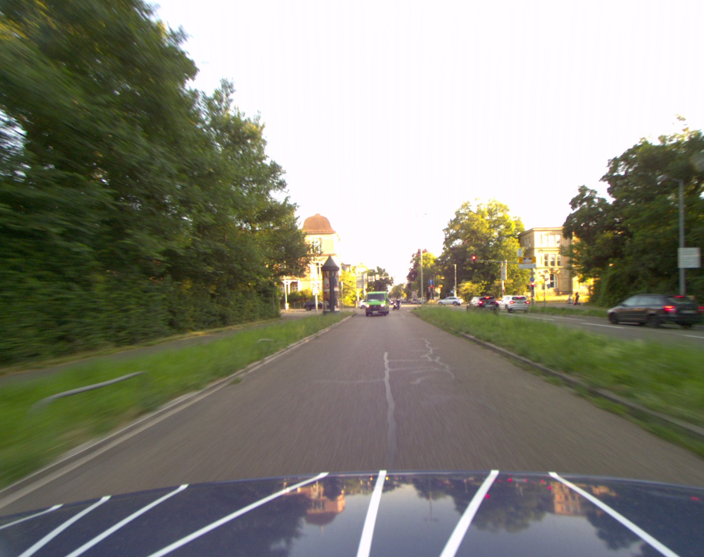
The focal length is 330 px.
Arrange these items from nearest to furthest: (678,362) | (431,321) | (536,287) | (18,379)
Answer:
(678,362), (18,379), (431,321), (536,287)

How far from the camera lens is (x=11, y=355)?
8.25m

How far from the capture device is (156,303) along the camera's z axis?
12635mm

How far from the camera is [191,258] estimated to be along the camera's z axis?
15.6 metres

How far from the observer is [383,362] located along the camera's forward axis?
27.3 ft

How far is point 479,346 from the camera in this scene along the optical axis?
10195 millimetres

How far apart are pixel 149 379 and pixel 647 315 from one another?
18.3 meters

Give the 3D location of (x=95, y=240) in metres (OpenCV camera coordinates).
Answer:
(-7.61, -1.08, 10.88)

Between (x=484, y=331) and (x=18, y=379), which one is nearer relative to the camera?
(x=18, y=379)

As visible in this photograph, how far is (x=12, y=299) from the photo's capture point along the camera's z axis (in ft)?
26.7

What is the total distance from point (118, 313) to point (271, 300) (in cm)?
1473

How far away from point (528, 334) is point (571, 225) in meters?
20.3

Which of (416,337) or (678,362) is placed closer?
(678,362)

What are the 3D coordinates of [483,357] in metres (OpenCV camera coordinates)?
(3.65, 2.16, 8.61)

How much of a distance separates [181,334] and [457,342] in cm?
1178

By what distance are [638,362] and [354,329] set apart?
13.7 m

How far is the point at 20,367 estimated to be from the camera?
8221mm

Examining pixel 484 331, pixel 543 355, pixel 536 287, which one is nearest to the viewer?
pixel 543 355

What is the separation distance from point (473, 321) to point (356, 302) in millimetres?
48754

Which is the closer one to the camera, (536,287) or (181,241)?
(181,241)

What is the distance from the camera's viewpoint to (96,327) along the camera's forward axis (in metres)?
10.1

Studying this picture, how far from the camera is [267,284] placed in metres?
25.9

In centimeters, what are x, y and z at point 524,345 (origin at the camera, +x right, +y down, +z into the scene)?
(460, 178, 825)
